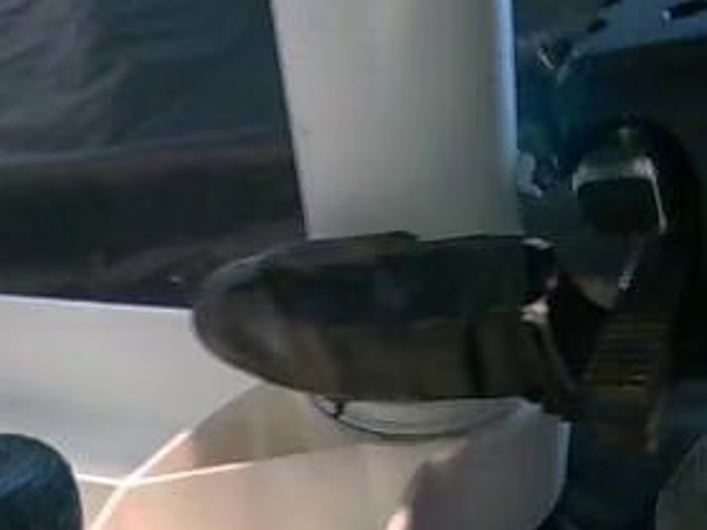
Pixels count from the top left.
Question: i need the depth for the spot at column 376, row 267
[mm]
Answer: ~164 mm

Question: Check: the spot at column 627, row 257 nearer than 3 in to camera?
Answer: No

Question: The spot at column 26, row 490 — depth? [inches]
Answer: ~3.4 in

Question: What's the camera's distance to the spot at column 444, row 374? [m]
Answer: ~0.164 m

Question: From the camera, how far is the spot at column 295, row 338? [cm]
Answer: ~17.0 cm

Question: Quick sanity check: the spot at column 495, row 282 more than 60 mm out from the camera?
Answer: Yes

